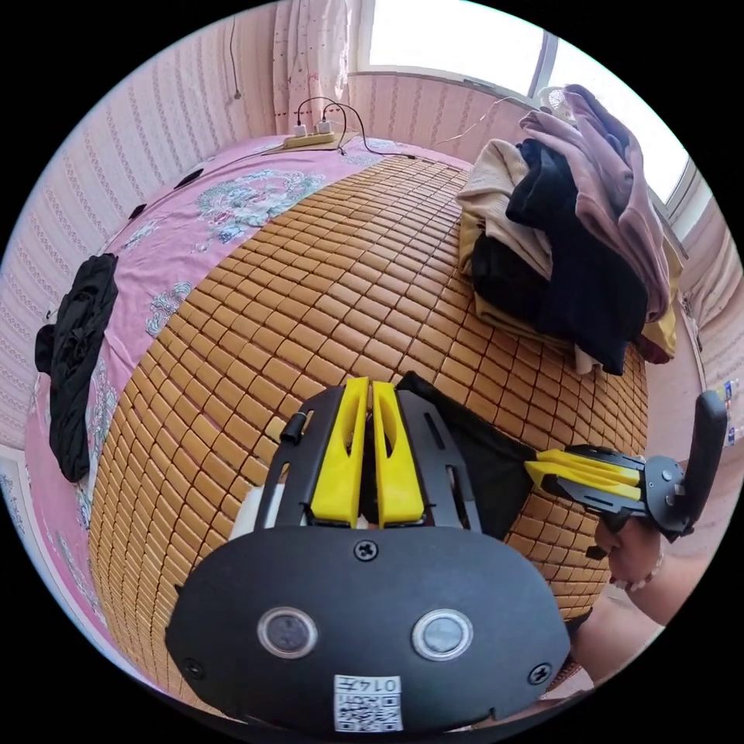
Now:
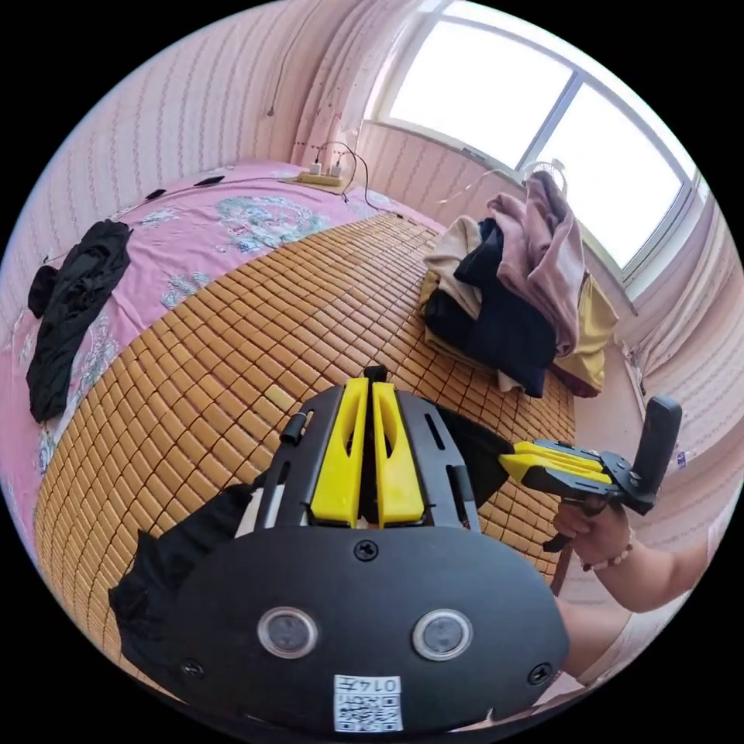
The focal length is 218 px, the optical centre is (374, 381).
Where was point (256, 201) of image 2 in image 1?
[239, 182]
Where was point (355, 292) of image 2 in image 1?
[369, 258]
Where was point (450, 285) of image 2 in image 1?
[502, 230]
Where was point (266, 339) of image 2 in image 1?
[258, 352]
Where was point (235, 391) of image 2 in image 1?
[231, 432]
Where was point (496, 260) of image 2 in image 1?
[565, 191]
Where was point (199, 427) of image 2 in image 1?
[203, 480]
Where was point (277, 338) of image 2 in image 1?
[272, 347]
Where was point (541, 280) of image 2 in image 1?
[636, 222]
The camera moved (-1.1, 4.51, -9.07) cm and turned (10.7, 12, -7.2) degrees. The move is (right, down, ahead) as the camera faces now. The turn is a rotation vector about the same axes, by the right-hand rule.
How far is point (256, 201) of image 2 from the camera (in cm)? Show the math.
Match in image 1: (239, 182)
Lens distortion: too large to triangulate
Estimated depth ≈ 45.7 cm
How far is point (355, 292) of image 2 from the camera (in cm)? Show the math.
Match in image 1: (369, 258)
Lens distortion: too large to triangulate
Estimated depth ≈ 36.3 cm
